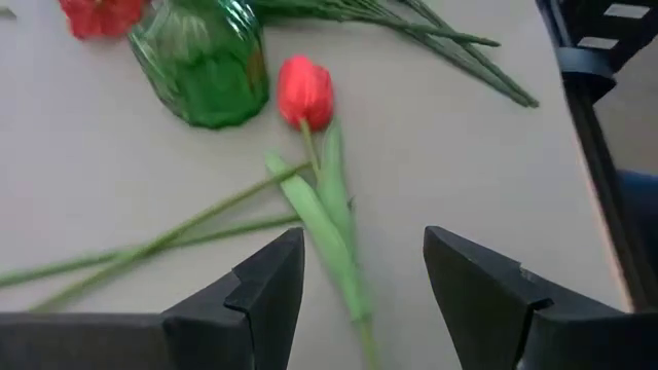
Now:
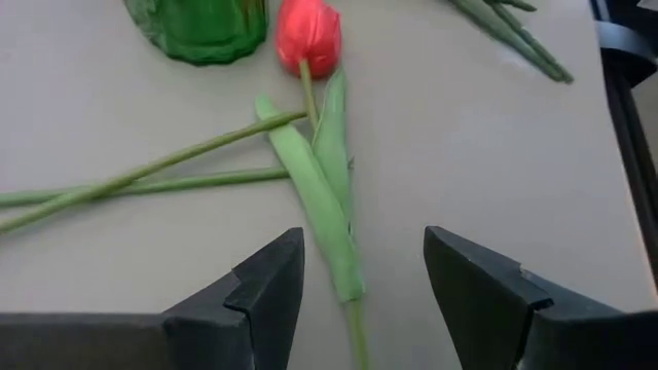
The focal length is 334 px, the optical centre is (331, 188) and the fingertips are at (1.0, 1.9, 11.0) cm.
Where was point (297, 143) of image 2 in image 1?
[304, 189]
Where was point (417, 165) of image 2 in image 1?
[410, 196]
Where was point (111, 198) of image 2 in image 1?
[161, 252]
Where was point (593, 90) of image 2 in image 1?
[557, 112]
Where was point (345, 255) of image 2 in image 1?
[353, 281]
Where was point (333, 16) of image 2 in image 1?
[324, 78]
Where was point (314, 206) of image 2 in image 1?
[321, 240]
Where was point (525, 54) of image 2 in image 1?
[495, 86]
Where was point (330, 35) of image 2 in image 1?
[323, 95]
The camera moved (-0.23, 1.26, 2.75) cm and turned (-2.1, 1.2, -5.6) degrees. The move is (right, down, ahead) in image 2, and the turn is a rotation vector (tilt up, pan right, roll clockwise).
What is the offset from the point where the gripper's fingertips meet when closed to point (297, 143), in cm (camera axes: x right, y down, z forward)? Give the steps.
In image 1: (304, 189)
Lens distortion: small
Without the rotation = (304, 189) rotated by (2.1, -1.2, 5.6) degrees = (298, 174)
Disparity in y = 174 − 143 = 31 px
Pixels from centre = 174 − 188 = -14 px
Depth = (focal length × move down − pixels from centre × move ahead) / disparity = (334 × 1.26 − (-14) × 2.75) / 31 = (420.84 − (-38.5)) / 31 = 459.34 / 31 = 14.8 cm
Right of the camera = (x − centre x) × depth / focal length = (297 − 331) × 14.8 / 334 = -1.5 cm
Down from the camera = (y − centre y) × depth / focal length = (143 − 188) × 14.8 / 334 = -2.0 cm
From the fingertips = (right, down, depth) − fingertips = (-1.5, -2.0, 14.8) − (1.0, 1.9, 11.0) = (-2.5, -3.9, 3.8) cm
Is that point where the fingertips would close? no
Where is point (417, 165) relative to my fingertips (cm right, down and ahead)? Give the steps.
In image 1: (410, 196)
Lens distortion: small
Without the rotation = (410, 196) rotated by (2.1, -1.2, 5.6) degrees = (402, 191)
Disparity in y = 191 − 165 = 26 px
Pixels from centre = 191 − 188 = 3 px
Depth = (focal length × move down − pixels from centre × move ahead) / disparity = (334 × 1.26 − 3 × 2.75) / 26 = (420.84 − 8.25) / 26 = 412.59 / 26 = 15.9 cm
Right of the camera = (x − centre x) × depth / focal length = (417 − 331) × 15.9 / 334 = 4.1 cm
Down from the camera = (y − centre y) × depth / focal length = (165 − 188) × 15.9 / 334 = -1.1 cm
From the fingertips = (right, down, depth) − fingertips = (4.1, -1.1, 15.9) − (1.0, 1.9, 11.0) = (3.1, -3.0, 4.9) cm
Is that point where the fingertips would close? no
